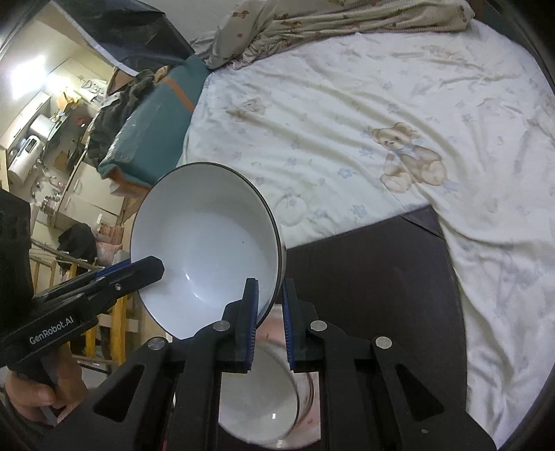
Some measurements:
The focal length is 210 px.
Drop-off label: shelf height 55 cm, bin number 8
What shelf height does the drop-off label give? 55 cm
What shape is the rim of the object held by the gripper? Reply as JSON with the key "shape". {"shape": "round"}
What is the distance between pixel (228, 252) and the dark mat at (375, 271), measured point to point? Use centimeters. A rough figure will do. 18 centimeters
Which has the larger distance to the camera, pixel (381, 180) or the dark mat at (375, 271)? pixel (381, 180)
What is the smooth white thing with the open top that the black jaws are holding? It is a white cup.
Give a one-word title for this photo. Grasping
